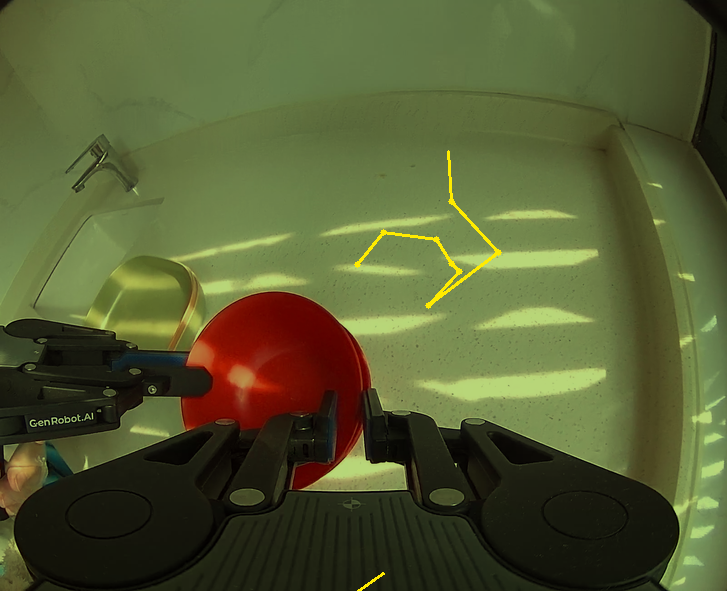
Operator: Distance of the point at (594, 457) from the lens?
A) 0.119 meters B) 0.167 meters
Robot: B) 0.167 meters
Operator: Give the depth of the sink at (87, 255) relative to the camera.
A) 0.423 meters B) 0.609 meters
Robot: B) 0.609 meters
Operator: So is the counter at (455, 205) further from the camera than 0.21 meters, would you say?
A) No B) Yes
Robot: B) Yes
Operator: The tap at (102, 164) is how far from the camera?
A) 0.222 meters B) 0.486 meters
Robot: B) 0.486 meters
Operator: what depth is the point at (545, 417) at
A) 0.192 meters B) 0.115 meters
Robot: A) 0.192 meters
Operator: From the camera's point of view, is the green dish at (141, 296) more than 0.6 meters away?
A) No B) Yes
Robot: A) No
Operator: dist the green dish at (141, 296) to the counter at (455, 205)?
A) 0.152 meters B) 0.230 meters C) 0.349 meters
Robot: C) 0.349 meters
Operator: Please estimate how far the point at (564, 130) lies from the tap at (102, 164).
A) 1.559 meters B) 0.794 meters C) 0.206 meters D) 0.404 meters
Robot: B) 0.794 meters
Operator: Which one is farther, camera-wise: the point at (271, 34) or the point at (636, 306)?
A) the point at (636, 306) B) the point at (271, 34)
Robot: B) the point at (271, 34)
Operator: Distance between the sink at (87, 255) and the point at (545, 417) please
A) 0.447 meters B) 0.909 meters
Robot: B) 0.909 meters
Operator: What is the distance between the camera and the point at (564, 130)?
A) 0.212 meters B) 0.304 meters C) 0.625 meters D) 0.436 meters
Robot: B) 0.304 meters
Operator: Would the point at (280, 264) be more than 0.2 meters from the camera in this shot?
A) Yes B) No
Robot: A) Yes
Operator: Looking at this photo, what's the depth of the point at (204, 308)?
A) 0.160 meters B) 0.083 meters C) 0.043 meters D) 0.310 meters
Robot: D) 0.310 meters
